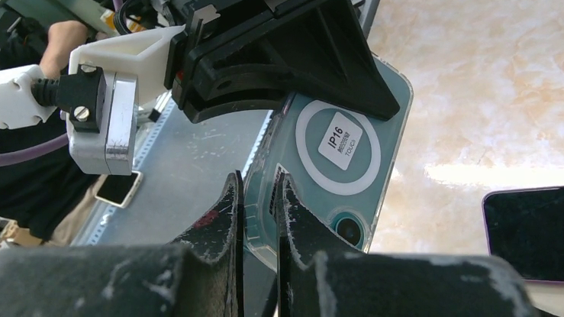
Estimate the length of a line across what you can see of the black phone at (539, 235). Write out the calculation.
True span ≈ 6.9 cm
Edge pixels: (539, 189), (539, 280)
Apparent span = 280 − 189 = 91 px
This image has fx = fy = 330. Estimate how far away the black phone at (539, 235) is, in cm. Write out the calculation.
Depth = focal length × true span / apparent span = 330 × 6.9 / 91 = 25.0 cm
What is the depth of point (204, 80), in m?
0.15
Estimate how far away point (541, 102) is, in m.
0.30
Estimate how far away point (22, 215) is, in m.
1.03
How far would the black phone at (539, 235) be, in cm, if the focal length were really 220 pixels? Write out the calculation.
Depth = focal length × true span / apparent span = 220 × 6.9 / 91 = 16.7 cm
